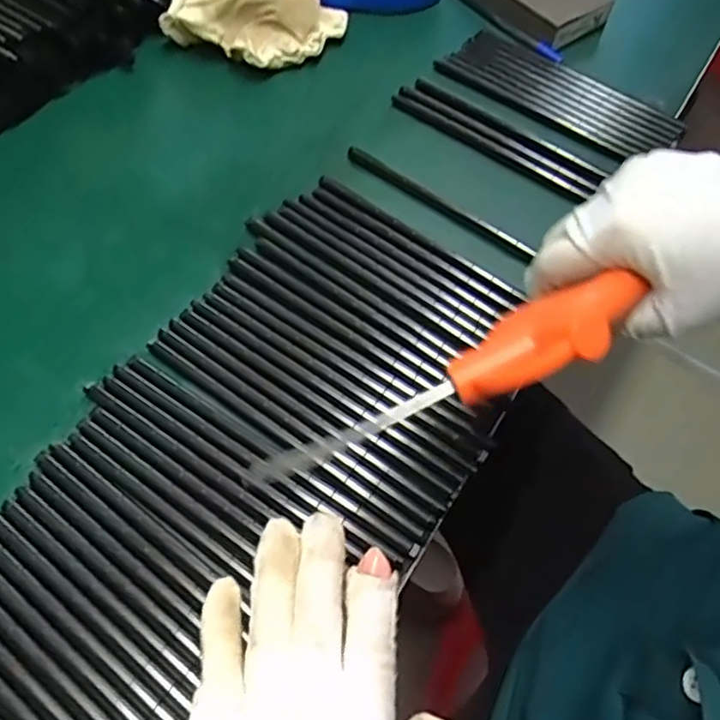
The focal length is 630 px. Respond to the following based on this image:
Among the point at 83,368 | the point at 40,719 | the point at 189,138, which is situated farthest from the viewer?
the point at 189,138

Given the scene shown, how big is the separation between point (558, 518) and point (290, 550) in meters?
0.318

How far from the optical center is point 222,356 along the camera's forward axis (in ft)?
1.114

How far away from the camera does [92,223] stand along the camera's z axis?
389 millimetres

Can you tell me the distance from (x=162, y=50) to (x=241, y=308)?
0.250 metres

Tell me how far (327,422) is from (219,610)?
0.098 meters

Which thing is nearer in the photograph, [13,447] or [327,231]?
[13,447]

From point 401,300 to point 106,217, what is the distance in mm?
195

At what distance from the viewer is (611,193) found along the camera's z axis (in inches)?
10.86

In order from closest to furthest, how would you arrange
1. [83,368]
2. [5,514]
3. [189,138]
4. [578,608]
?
[5,514]
[83,368]
[578,608]
[189,138]

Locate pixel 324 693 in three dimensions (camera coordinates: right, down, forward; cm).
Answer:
(-1.4, 12.6, 25.2)

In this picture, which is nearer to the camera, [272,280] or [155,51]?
[272,280]

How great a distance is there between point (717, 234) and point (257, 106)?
0.330 m

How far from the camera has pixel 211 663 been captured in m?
0.262

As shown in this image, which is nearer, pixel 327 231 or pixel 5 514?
pixel 5 514

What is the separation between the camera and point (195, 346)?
1.121 ft

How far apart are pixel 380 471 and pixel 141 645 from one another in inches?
4.96

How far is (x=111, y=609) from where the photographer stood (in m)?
0.279

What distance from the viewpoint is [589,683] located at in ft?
1.001

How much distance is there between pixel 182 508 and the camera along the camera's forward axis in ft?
0.985

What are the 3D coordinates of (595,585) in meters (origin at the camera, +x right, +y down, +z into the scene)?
(0.137, 0.131, 0.382)

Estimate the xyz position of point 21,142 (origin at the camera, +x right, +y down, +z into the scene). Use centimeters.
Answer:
(-22.9, -14.7, 41.8)

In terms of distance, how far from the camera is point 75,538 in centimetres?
29.2
